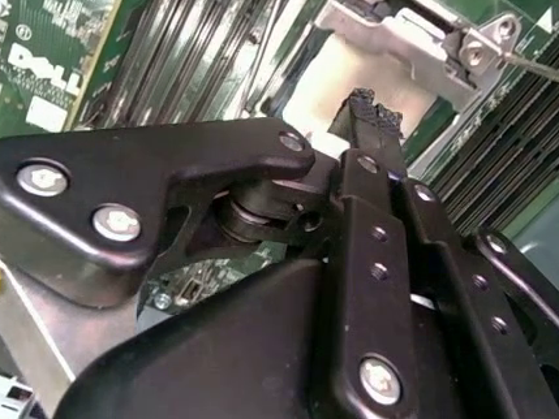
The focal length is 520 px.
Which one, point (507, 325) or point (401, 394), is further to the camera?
point (507, 325)

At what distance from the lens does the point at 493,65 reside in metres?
0.17

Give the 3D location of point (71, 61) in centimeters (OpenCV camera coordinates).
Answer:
(-7.3, -5.2, 18.4)

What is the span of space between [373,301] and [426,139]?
0.399ft

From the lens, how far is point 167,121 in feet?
0.63

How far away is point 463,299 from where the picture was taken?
8.6 centimetres

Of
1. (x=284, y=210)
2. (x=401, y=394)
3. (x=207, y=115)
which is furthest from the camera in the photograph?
(x=207, y=115)

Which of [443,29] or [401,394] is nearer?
[401,394]

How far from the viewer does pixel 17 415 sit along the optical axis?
25.6 cm

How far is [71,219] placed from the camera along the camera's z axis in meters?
0.07

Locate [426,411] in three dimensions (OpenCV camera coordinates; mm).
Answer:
(20, 27, 71)

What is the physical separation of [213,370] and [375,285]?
0.093ft

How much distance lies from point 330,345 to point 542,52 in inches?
5.74

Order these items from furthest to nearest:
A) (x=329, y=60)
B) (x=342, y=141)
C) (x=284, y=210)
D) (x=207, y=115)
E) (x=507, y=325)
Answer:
1. (x=207, y=115)
2. (x=329, y=60)
3. (x=342, y=141)
4. (x=284, y=210)
5. (x=507, y=325)

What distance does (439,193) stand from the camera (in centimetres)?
19.8

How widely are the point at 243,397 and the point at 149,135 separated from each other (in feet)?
0.16

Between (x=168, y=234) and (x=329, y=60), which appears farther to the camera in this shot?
(x=329, y=60)

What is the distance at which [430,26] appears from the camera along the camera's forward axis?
0.15 metres

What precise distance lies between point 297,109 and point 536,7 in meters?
0.09

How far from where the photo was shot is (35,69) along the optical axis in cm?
18.7

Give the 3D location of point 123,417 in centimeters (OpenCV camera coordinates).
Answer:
(-1.5, 2.0, 5.4)

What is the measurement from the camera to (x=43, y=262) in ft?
0.23

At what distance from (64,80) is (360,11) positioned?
0.11 meters
